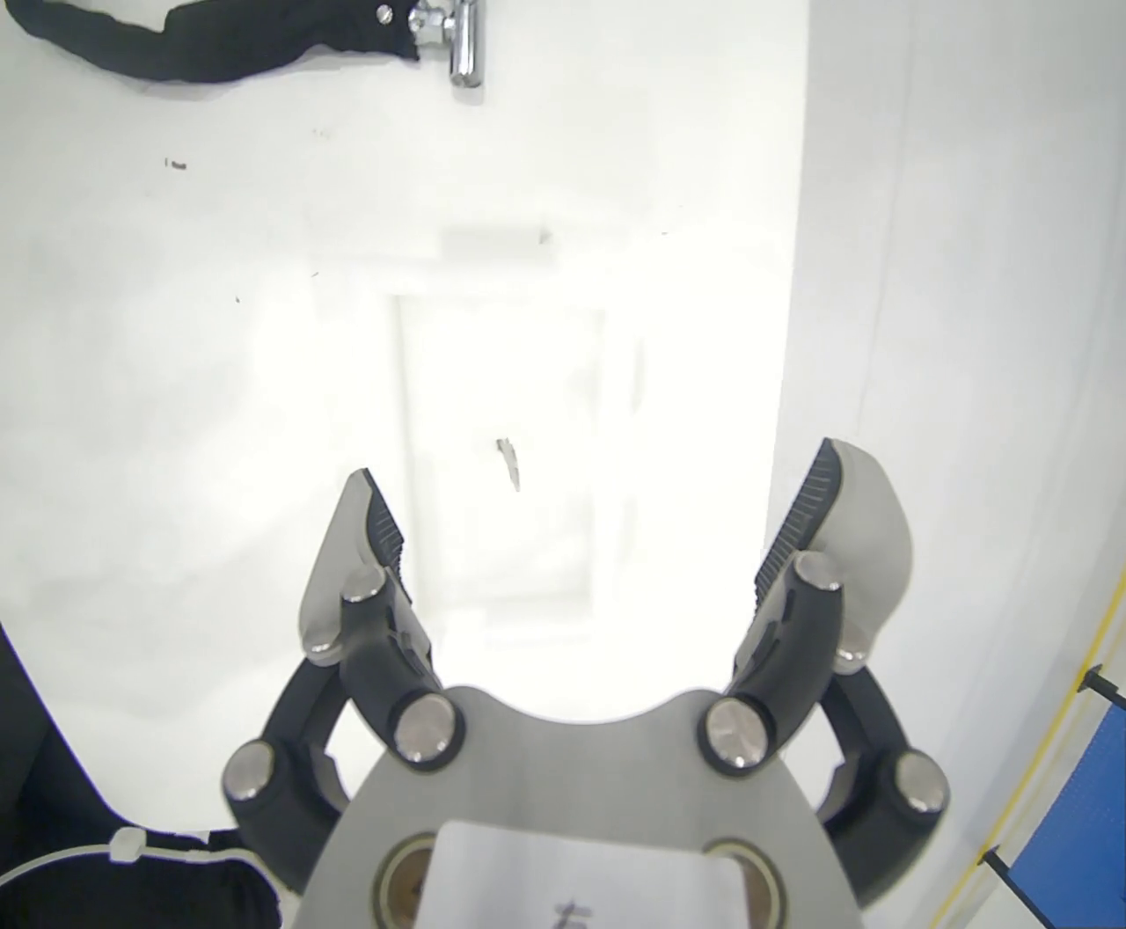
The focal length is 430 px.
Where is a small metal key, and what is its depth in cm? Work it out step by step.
Location: (508, 460)
Edge pixels: (501, 438), (520, 483)
Span in the image = sqrt((520 - 501)**2 + (483 - 438)**2) = 49 px
Actual span ~ 3.4 cm
Depth = focal length * actual span / span in the image = 430 * 3.4 / 49 = 29.8 cm
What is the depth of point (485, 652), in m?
0.32
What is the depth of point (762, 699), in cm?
6.4
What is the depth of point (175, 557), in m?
0.26
